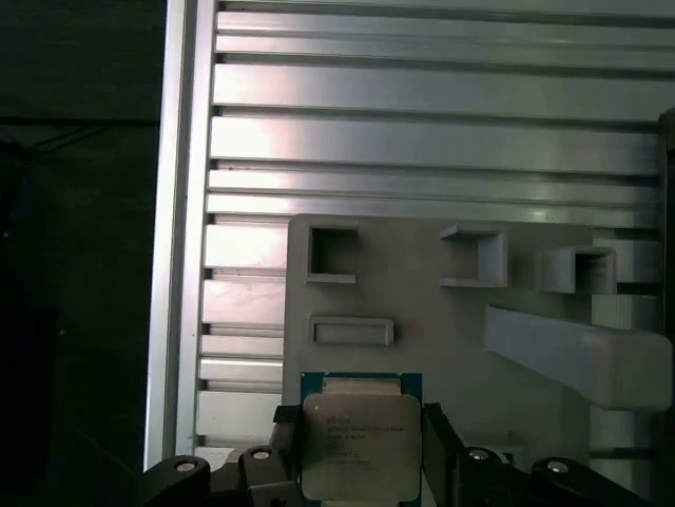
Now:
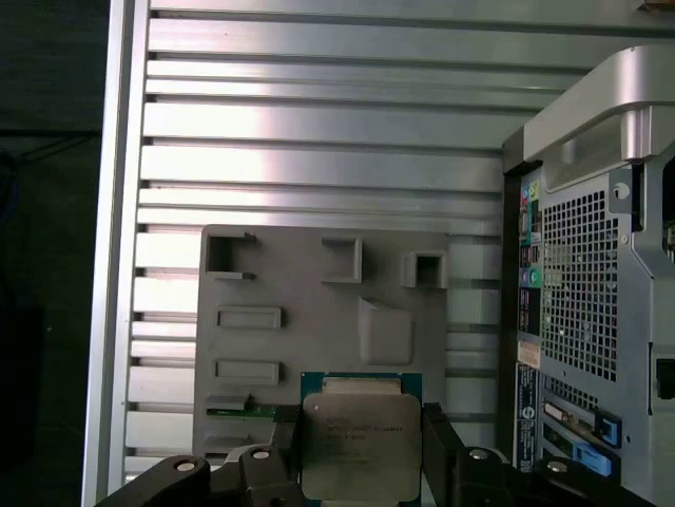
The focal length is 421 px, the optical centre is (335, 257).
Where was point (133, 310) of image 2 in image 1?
[202, 320]
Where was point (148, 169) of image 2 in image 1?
[218, 146]
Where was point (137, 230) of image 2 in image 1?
[206, 221]
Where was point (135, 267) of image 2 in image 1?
[204, 267]
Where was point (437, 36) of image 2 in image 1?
out of view
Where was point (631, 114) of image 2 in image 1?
out of view
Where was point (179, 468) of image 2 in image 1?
on the gripper
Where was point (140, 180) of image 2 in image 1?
[210, 158]
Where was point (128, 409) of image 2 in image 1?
[196, 444]
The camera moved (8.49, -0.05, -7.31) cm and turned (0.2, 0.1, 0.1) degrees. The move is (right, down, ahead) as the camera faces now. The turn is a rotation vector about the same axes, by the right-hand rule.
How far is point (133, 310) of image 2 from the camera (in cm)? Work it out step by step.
In image 1: (202, 320)
Lens distortion: small
Without the rotation = (202, 320) rotated by (-0.2, -0.1, -0.1) degrees = (201, 322)
Disparity in x = 201 - 133 = 68 px
Pixels from centre = 201 - 335 = -134 px
Depth = (focal length * move right - pixels from centre * move ahead) / disparity = (421 * 8.49 - (-134) * (-7.31)) / 68 = (3574.29 - 979.54) / 68 = 2594.75 / 68 = 38.2 cm
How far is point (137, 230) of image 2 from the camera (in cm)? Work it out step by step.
In image 1: (206, 221)
Lens distortion: small
Without the rotation = (206, 221) rotated by (-0.2, -0.1, -0.1) degrees = (205, 223)
Disparity in x = 205 - 137 = 68 px
Pixels from centre = 205 - 335 = -130 px
Depth = (focal length * move right - pixels from centre * move ahead) / disparity = (421 * 8.49 - (-130) * (-7.31)) / 68 = (3574.29 - 950.3) / 68 = 2623.99 / 68 = 38.6 cm
